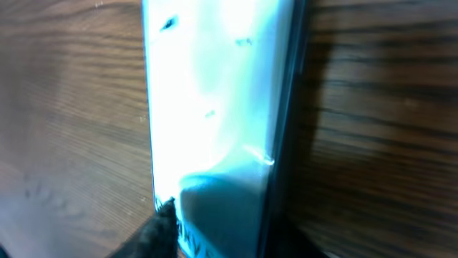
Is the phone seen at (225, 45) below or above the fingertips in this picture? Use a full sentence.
The phone seen at (225, 45) appears above the fingertips in the picture.
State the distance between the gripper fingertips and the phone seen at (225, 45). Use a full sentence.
The gap between the jaw tips and the phone seen at (225, 45) is about 65 millimeters.
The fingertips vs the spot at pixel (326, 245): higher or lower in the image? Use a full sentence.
The fingertips are higher in the image.
